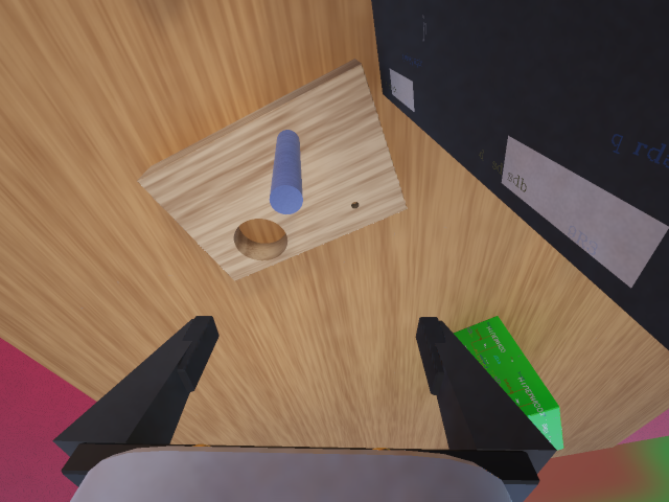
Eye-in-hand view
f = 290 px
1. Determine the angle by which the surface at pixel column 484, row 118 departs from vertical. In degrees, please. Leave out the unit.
0
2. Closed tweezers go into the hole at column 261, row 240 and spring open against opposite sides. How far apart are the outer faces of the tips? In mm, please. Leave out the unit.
36
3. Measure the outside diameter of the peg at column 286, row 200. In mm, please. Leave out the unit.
13
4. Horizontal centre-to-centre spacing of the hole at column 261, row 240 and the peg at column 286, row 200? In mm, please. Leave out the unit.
72
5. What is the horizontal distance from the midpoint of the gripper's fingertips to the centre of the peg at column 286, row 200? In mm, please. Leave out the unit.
34
